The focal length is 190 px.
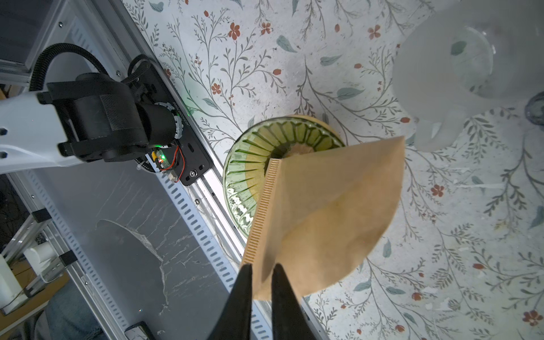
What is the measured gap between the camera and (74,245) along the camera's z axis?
0.489 m

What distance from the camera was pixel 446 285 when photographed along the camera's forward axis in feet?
0.817

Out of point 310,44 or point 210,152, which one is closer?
point 310,44

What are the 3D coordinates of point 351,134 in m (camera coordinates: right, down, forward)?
(0.115, -0.039, 0.249)

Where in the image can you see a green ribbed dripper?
(265, 164)

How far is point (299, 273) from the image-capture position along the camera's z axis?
0.103 metres

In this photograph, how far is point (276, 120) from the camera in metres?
0.123

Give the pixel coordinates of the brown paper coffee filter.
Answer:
[332, 212]

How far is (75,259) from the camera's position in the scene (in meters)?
0.493

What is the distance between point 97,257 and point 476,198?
28.50 inches

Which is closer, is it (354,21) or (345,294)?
(354,21)

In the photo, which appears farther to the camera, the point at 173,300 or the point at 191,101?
the point at 173,300

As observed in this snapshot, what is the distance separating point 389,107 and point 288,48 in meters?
0.146

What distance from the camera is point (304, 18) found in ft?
0.785

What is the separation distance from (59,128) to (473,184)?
0.442 metres

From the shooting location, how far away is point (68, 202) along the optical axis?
0.460 metres

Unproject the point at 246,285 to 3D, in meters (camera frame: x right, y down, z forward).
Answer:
(-0.007, 0.045, 0.076)

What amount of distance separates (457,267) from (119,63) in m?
0.588

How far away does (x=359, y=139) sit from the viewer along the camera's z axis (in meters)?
0.247
